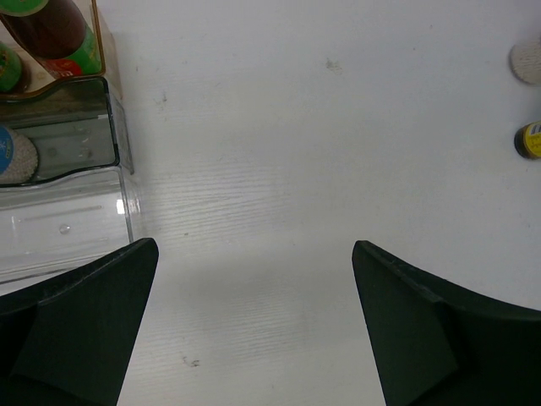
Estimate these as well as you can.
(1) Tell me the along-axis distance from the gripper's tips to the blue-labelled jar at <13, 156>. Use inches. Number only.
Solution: 5.3
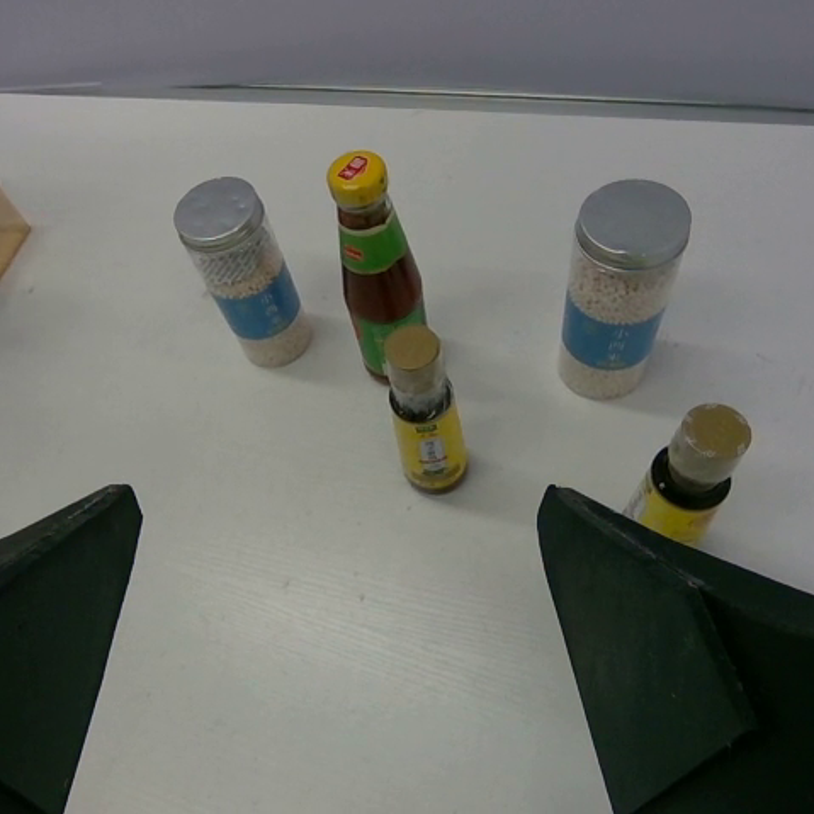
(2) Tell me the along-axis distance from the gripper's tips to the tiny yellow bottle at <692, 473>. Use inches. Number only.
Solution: 3.6
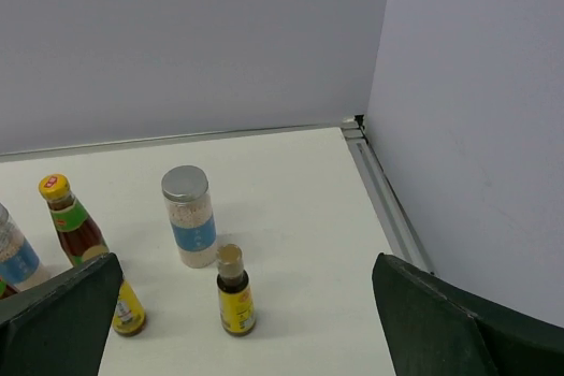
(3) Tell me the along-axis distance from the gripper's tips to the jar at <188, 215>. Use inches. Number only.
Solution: 10.2
